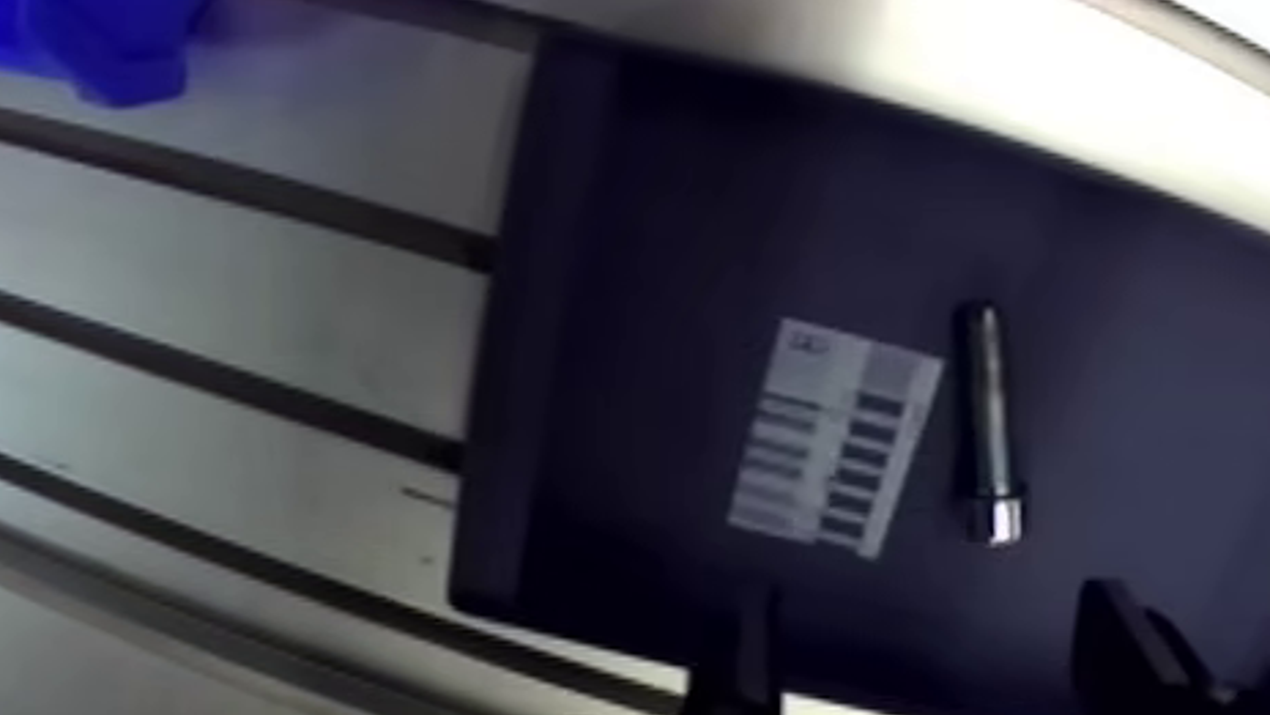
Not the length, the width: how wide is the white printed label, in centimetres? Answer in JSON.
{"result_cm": 3.6}

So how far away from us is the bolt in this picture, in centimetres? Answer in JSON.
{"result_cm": 21.7}

